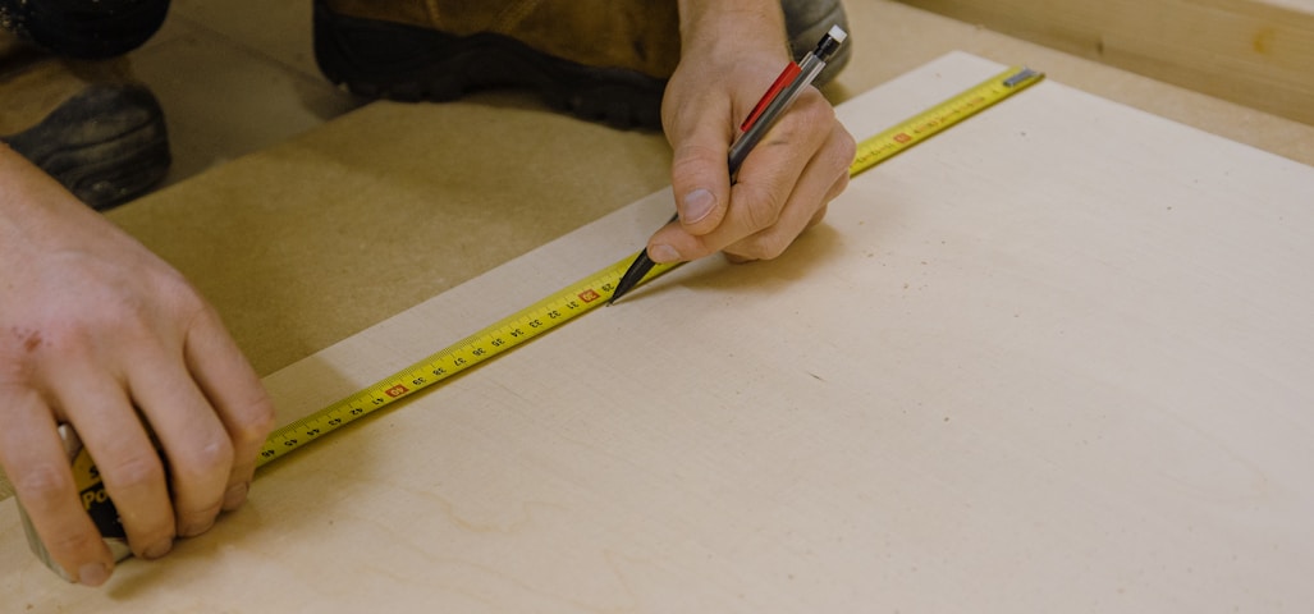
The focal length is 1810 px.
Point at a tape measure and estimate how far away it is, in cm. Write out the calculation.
Position in the image: (555, 303)
Endpoints: (36, 549), (1036, 76)
Apparent size = √((1036 - 36)² + (549 - 76)²) = 1106 px
Actual size ≈ 53.0 cm
Depth = focal length × actual size / apparent size = 1810 × 53.0 / 1106 = 86.7 cm
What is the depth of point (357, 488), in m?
0.783
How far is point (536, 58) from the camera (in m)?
1.156
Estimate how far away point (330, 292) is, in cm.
97.6
